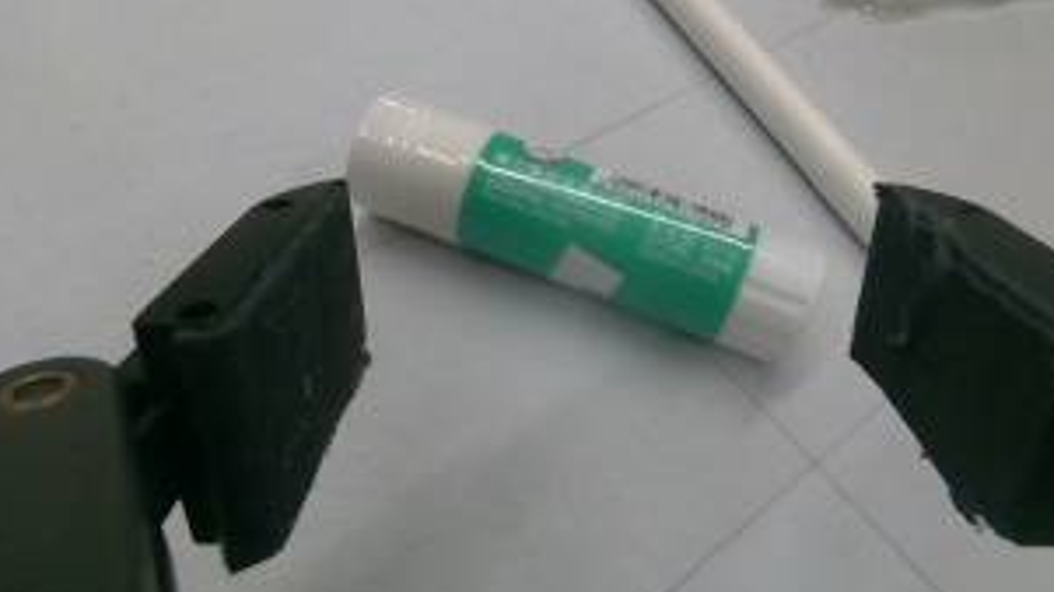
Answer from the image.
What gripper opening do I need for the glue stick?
2.4 cm
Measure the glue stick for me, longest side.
9.4 cm
